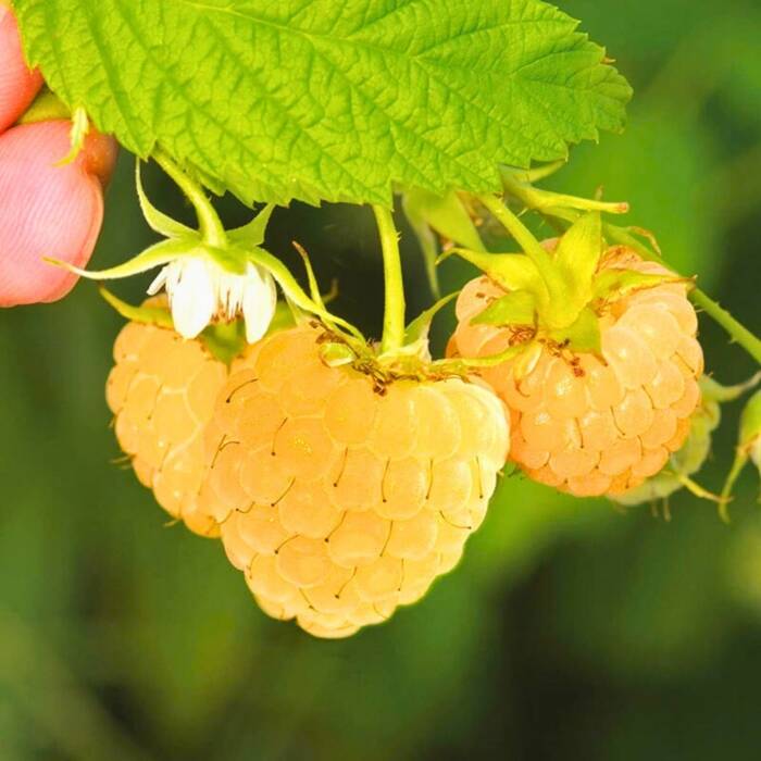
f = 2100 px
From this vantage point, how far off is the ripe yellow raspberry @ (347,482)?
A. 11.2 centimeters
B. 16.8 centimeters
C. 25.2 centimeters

B

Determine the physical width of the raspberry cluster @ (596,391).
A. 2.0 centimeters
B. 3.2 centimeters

A

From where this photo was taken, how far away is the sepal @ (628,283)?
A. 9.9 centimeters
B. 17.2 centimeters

B

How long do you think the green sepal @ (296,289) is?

1.1 centimeters

